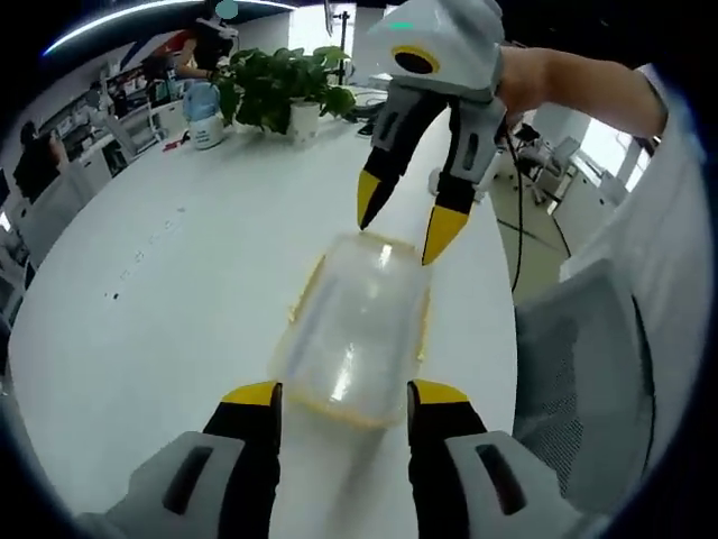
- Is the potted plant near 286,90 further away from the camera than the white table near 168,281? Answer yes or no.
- Yes.
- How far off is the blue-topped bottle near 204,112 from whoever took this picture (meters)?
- About 0.462 metres.
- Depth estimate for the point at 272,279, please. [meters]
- About 0.289 metres.
